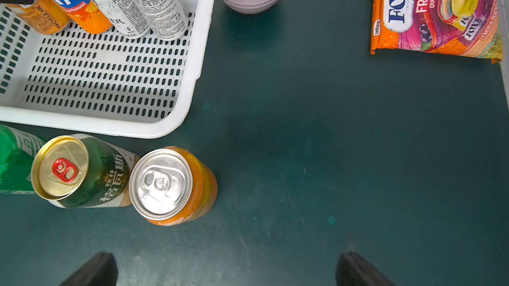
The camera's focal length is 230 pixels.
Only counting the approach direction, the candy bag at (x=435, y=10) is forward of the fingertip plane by 11.3 inches.
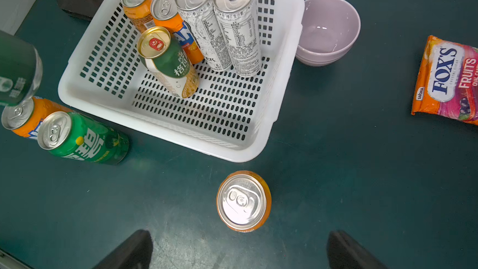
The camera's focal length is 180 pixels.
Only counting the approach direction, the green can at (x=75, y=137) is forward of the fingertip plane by 7.0 inches.
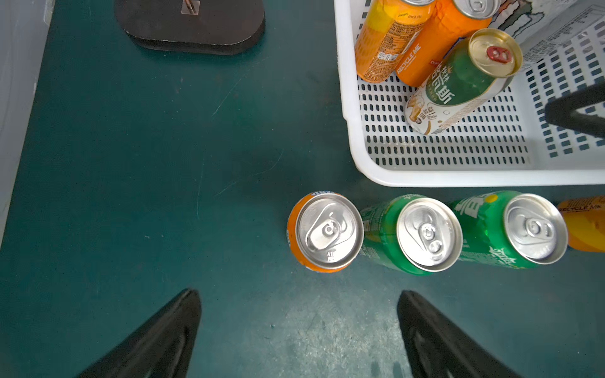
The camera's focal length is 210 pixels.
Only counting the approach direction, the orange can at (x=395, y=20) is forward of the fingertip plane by 8.3 inches.
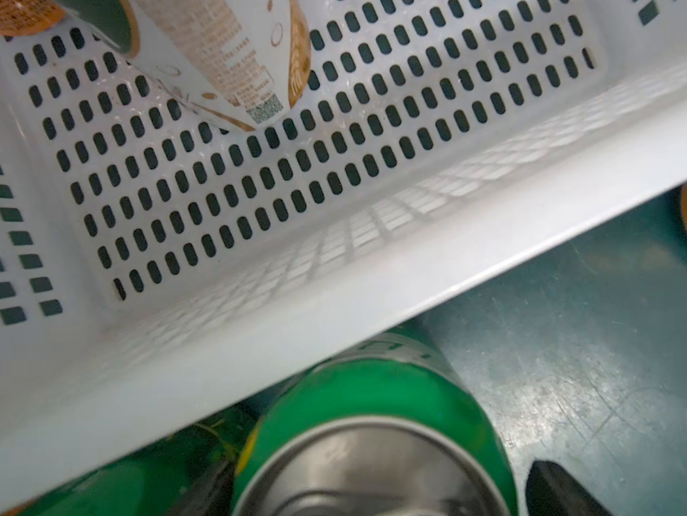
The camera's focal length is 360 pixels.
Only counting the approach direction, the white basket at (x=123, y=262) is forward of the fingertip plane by 3.6 inches.
